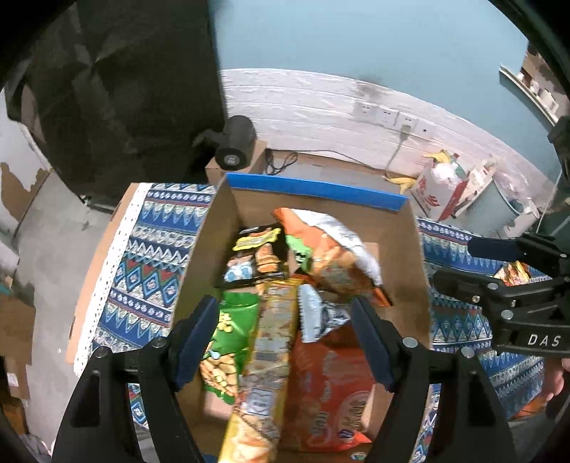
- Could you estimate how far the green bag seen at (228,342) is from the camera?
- 20.7 centimetres.
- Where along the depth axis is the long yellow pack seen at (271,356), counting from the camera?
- 17.2 centimetres.
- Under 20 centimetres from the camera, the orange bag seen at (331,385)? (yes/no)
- Yes.
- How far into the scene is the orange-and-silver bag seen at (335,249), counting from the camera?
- 18.3 centimetres.
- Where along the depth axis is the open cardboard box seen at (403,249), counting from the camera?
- 23.0 centimetres.
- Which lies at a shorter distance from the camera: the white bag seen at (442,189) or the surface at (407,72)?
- The surface at (407,72).
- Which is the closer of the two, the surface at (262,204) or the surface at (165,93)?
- The surface at (262,204).
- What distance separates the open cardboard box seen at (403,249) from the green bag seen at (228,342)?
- 22.1 centimetres.
